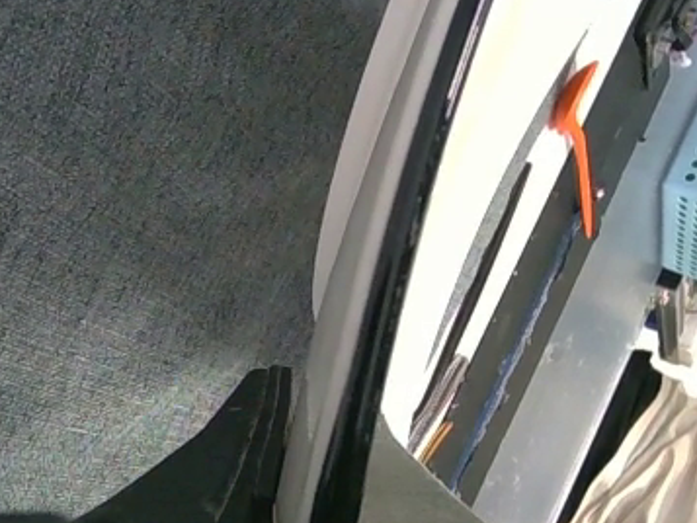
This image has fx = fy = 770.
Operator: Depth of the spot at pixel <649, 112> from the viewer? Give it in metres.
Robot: 0.59
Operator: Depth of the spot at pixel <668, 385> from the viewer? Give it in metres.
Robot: 1.27
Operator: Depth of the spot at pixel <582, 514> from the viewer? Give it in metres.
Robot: 1.19
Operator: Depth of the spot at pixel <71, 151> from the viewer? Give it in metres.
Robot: 0.16
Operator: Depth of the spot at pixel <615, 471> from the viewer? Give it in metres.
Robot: 1.20
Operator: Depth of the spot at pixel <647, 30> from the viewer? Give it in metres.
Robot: 0.50
